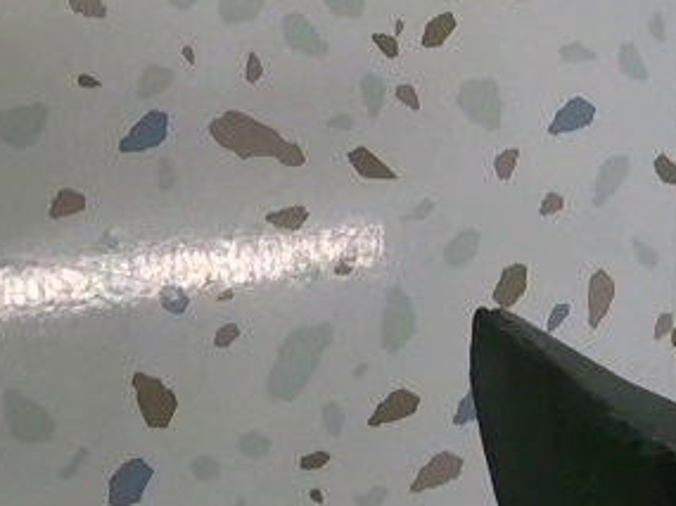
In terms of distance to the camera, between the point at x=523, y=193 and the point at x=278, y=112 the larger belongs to the point at x=523, y=193.
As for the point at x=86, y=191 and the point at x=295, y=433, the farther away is the point at x=295, y=433.
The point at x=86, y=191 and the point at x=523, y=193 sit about 0.147 meters from each other.
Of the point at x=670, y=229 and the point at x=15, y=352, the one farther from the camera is the point at x=670, y=229.
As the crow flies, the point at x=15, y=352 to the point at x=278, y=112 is 0.102 meters.
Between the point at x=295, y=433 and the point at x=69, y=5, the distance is 0.148 meters.
